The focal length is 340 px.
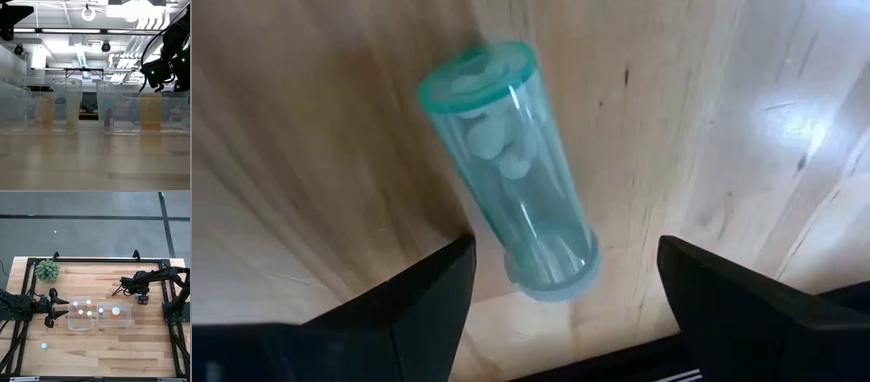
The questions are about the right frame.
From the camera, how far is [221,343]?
3.5 centimetres

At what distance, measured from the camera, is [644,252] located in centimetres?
12.7

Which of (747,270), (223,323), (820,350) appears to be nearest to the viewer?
(820,350)

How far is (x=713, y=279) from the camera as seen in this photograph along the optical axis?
0.253 ft

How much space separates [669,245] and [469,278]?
58 mm

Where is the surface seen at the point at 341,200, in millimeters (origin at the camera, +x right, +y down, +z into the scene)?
(-47, 2, 83)

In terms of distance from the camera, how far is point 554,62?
0.072 m

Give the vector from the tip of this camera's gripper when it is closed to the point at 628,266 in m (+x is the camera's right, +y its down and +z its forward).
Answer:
(0.024, 0.010, 0.021)

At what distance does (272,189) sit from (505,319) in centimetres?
9.1

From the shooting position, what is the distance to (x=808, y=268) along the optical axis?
168 millimetres

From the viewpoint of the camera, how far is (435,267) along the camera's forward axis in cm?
8.3

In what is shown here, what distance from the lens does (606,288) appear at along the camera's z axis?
13.8cm

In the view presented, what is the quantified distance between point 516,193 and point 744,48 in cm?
6.3

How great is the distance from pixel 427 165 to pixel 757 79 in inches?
3.35

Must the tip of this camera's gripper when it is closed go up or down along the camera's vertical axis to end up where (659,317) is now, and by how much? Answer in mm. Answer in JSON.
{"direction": "down", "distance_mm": 42}

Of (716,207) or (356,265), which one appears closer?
(356,265)

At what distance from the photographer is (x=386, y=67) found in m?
0.065

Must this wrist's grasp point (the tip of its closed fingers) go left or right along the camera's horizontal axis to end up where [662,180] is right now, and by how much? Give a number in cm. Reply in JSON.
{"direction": "right", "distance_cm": 2.7}

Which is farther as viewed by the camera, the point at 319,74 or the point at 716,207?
the point at 716,207

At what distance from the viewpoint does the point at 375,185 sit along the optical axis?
0.082 meters

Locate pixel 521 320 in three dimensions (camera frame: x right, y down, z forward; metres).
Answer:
(-0.007, 0.052, 0.139)

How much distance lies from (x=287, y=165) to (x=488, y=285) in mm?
69

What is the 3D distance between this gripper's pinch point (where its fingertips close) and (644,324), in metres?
0.088

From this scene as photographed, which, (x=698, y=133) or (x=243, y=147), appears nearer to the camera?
(x=243, y=147)

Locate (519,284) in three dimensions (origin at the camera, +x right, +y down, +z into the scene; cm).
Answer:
(-0.6, 2.7, 10.1)

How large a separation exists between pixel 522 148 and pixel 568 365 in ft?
0.498

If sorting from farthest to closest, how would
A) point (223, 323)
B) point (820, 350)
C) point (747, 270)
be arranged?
point (223, 323) > point (747, 270) > point (820, 350)
